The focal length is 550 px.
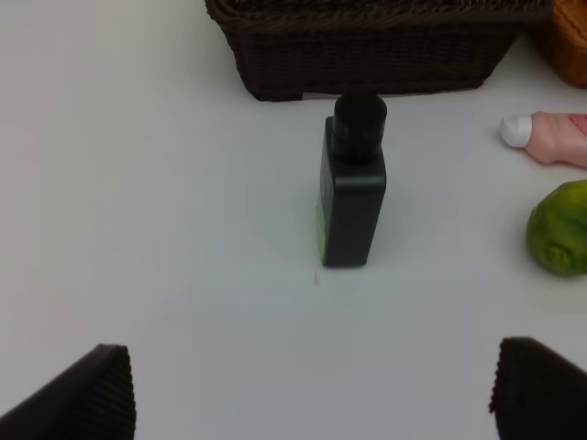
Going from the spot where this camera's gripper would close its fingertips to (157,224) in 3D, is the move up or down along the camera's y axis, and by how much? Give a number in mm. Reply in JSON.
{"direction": "up", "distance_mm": 30}

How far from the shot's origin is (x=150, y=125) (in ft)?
1.63

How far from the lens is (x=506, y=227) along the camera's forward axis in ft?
1.47

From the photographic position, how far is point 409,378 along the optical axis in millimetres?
372

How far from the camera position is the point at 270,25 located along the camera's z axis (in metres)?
0.43

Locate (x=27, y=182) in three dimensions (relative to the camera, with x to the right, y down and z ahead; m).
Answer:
(-0.218, -0.033, 0.452)

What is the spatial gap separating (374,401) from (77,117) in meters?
0.35

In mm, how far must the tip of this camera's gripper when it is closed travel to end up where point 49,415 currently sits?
55

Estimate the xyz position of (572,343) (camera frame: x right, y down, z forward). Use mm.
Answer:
(191, 83, 391)

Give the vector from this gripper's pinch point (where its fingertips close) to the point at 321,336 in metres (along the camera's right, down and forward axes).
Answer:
(0.013, 0.049, 0.262)

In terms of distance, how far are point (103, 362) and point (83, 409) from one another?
0.01 meters

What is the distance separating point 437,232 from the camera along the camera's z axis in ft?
1.45

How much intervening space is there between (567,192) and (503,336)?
109 millimetres

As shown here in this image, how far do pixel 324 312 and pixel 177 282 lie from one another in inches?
4.28

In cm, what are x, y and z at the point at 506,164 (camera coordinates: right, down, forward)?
(18.1, -5.1, 48.7)

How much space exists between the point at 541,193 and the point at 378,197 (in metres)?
0.21

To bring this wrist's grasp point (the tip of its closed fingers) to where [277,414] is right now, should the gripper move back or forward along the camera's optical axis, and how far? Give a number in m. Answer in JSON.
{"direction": "forward", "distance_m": 0.231}

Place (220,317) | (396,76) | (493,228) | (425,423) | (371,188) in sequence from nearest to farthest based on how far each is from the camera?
(371,188) → (425,423) → (220,317) → (493,228) → (396,76)

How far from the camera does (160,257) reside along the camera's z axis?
0.42 meters

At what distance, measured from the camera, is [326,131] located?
1.113ft

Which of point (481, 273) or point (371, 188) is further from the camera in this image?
point (481, 273)

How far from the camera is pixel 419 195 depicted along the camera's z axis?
0.46 meters

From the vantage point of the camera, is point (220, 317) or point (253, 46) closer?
point (220, 317)

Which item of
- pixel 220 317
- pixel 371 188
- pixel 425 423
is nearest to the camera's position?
pixel 371 188

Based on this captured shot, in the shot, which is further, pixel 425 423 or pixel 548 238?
pixel 548 238

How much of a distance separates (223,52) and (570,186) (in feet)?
1.13

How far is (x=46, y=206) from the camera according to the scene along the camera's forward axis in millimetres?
439
